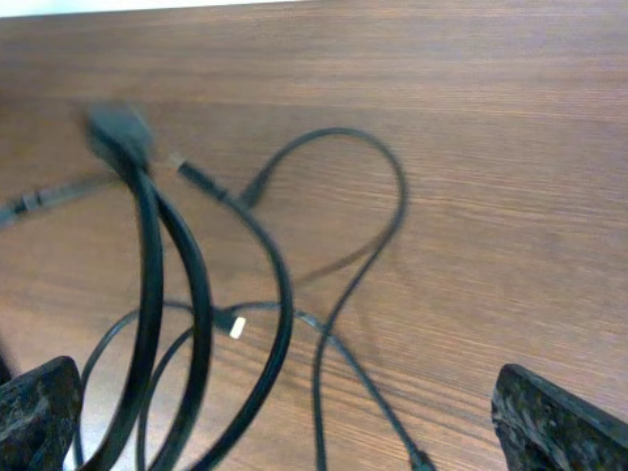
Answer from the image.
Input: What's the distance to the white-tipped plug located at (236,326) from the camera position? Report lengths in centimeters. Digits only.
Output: 38.5
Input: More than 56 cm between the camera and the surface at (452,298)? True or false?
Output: False.
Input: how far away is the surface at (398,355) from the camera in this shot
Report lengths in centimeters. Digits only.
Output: 34.3
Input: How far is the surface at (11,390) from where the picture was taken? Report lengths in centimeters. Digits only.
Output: 7.3
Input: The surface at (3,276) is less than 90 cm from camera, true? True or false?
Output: True.
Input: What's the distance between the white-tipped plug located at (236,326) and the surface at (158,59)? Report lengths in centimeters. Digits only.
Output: 36.7
